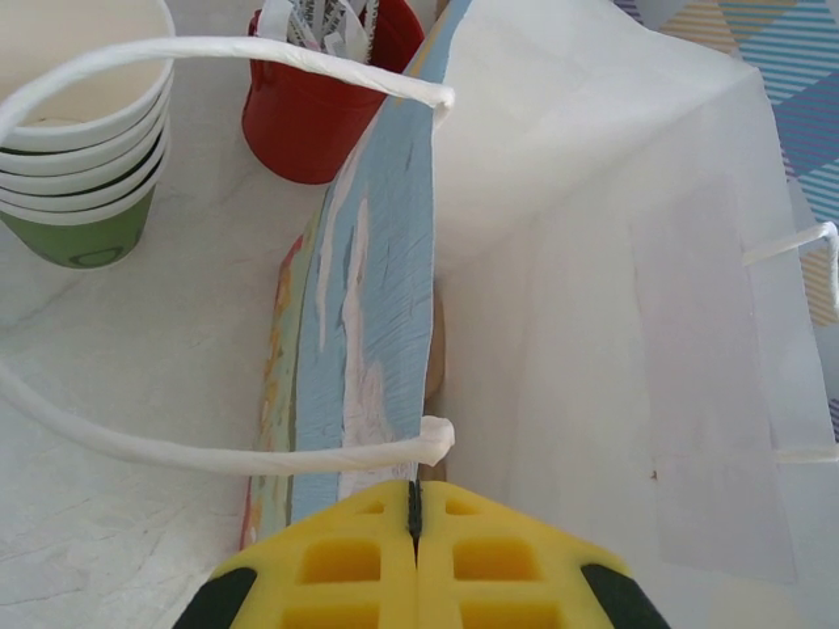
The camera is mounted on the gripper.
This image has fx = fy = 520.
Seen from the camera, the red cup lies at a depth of 32.3 cm.
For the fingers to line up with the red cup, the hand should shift 6.8 cm to the left.
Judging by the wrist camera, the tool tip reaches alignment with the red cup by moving up.
